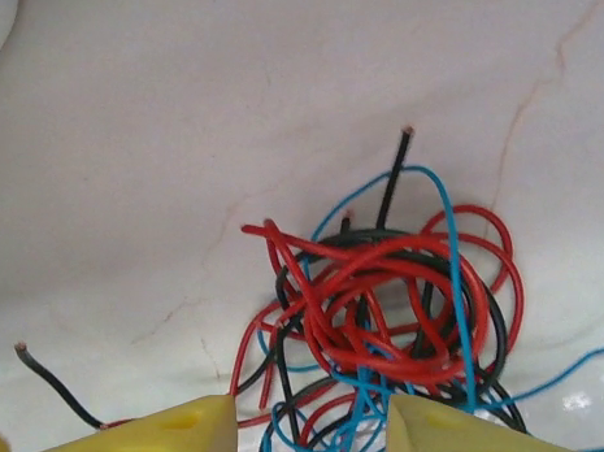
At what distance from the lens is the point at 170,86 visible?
0.218 meters

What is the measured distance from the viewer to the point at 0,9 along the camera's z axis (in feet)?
0.690

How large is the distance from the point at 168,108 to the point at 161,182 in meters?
0.032

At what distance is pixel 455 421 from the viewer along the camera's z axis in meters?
0.078

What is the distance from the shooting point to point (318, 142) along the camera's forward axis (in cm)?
20.7

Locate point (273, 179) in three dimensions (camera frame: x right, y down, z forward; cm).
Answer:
(-1.2, -1.9, 21.3)

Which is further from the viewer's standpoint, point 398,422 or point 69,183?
point 69,183

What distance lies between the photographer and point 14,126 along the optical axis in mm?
238

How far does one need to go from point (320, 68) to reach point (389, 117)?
34 mm

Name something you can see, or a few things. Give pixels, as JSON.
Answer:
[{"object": "wires", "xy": [379, 304]}]

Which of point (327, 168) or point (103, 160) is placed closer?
point (327, 168)

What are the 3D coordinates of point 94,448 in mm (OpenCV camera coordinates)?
(-29, 31, 70)

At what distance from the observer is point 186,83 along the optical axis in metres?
0.216

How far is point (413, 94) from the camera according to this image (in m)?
0.196

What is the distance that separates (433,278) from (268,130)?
91 millimetres

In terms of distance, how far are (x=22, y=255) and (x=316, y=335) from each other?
0.516 feet

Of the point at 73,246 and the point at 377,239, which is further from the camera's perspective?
the point at 73,246

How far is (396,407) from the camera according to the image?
8.5 cm
